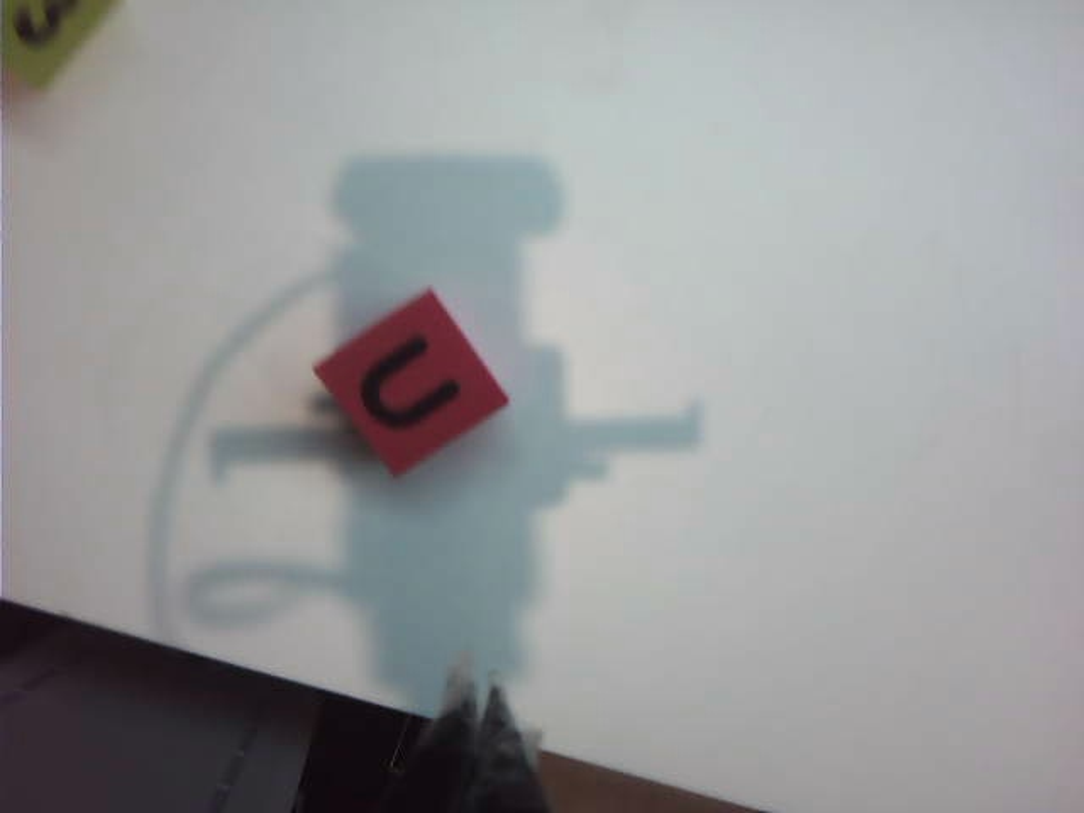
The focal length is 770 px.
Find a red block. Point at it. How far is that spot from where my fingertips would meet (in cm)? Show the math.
Where the fingertips would meet: at (480, 703), depth ≈ 9.6 cm
Red block: at (409, 380), depth ≈ 27.4 cm
Forward = object depth - fingertip depth = 27.4 - 9.6 = 17.8 cm
Right of the fingertips ≈ -4.2 cm
Down from the fingertips ≈ -4.6 cm
Distance = √(forward² + right² + down²) = √(17.8² + (-4.2)² + (-4.6)²) = 18.9 cm
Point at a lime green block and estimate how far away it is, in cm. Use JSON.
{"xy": [43, 29], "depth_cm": 28.4}
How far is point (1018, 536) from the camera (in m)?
0.361
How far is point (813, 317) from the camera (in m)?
0.344
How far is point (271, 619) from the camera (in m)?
0.326
